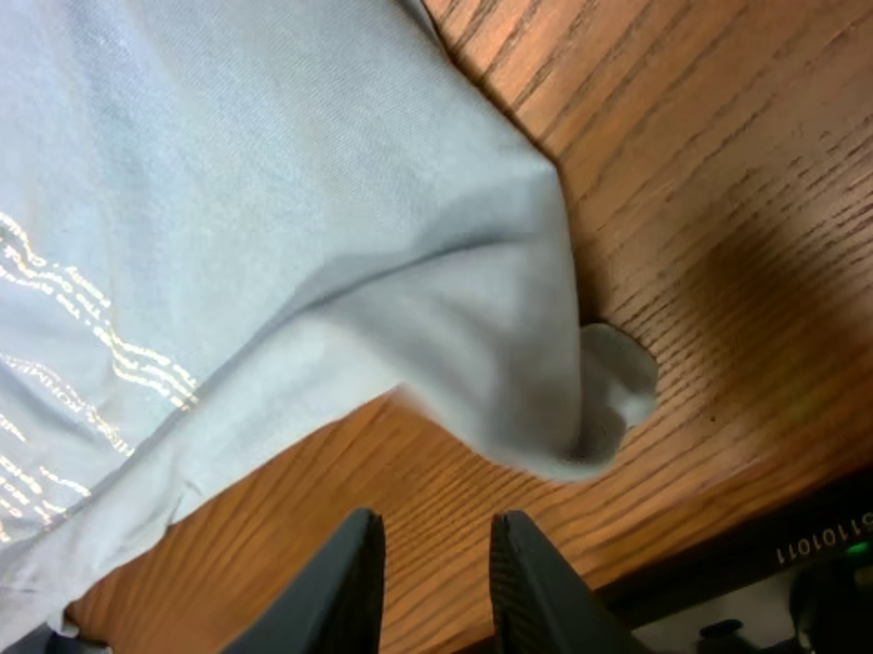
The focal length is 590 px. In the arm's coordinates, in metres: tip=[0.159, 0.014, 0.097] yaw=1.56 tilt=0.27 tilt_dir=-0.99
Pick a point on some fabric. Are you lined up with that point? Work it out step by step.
Fabric: pixel (211, 215)
Where the gripper would land: (511, 262)
Offset right in the image: about -0.105 m
Offset up in the image: about 0.001 m
Image right, in the arm's axes = (cos(yaw), sin(yaw)) = (cos(1.56), sin(1.56)) = (0.011, 1.000)
Image up, in the arm's axes = (-sin(yaw), cos(yaw)) = (-1.000, 0.011)
Move = offset right * image right + offset up * image up = -0.105 * (0.011, 1.000) + 0.001 * (-1.000, 0.011) = (-0.002, -0.105) m
Goal = tip + move = (0.159, 0.014) + (-0.002, -0.105) = (0.157, -0.091) m
Distance to move = sqrt((-0.002)^2 + (-0.105)^2) = 0.105 m
Lined up (within 0.02 m)? 0.105 >= 0.02, so no
